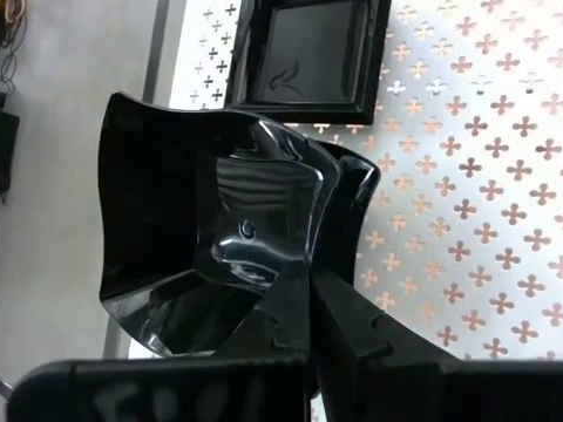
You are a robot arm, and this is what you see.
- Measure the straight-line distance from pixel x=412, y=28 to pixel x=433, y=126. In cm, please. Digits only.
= 4.4
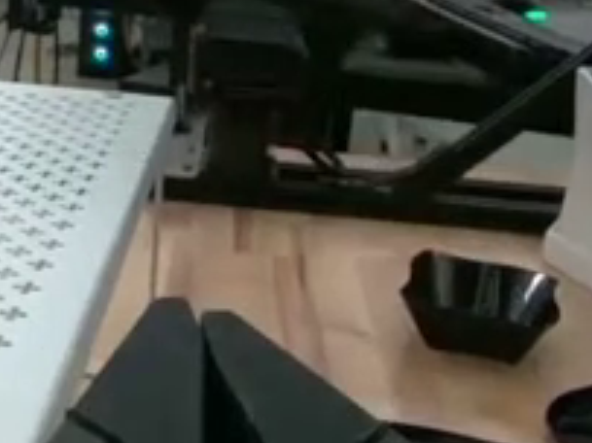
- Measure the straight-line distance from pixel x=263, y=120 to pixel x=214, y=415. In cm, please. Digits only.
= 70.8
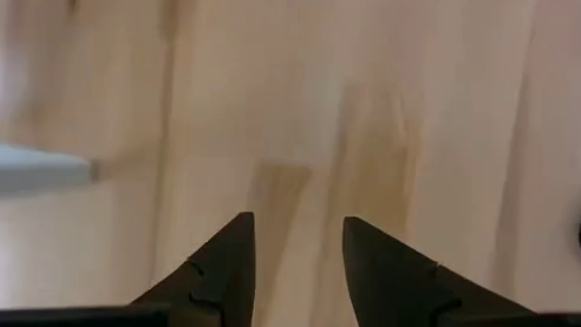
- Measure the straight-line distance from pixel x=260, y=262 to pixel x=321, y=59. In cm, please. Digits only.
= 11.8
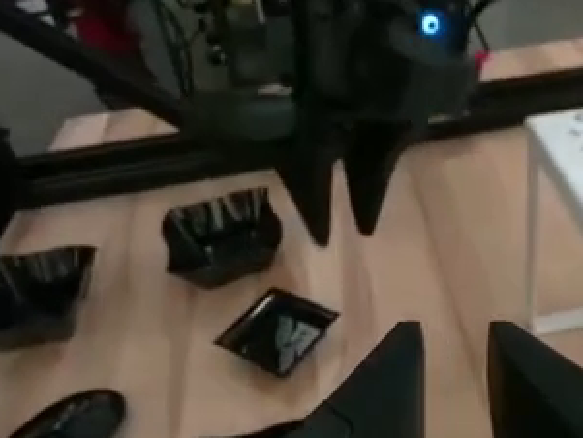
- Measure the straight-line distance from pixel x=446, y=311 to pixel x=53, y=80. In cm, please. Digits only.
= 298.9
